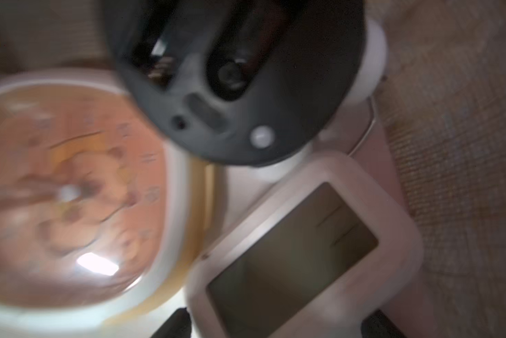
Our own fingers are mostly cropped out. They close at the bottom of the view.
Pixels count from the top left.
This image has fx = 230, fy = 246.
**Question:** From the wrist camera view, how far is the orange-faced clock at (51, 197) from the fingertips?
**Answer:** Distance from the fingertips to the orange-faced clock at (51, 197): 0.100 meters.

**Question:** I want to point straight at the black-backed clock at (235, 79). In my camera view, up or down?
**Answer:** To point right at the black-backed clock at (235, 79), the image-frame shift for the gripper is up.

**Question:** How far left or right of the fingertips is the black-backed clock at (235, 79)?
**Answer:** The side-to-side move that centers the gripper on the black-backed clock at (235, 79) is 0.010 meters left.

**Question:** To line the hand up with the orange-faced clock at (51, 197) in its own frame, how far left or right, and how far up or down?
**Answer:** To center the orange-faced clock at (51, 197) on the tool axis, the gripper moves 0.086 meters left and 0.047 meters up.

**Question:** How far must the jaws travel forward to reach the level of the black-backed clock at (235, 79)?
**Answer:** Depth-wise, along the approach, the black-backed clock at (235, 79) lies in front of the fingers by 0.009 meters.

